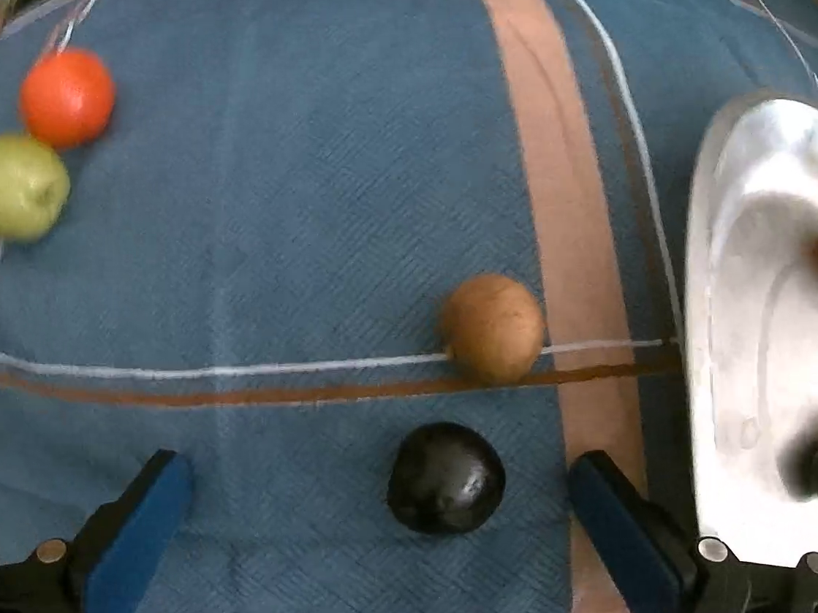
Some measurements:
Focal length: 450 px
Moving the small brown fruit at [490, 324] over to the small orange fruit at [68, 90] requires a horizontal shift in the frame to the left.
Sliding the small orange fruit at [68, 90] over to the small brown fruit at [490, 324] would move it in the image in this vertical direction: down.
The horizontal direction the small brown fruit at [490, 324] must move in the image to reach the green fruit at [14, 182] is left.
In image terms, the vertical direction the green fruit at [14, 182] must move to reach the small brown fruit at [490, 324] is down.
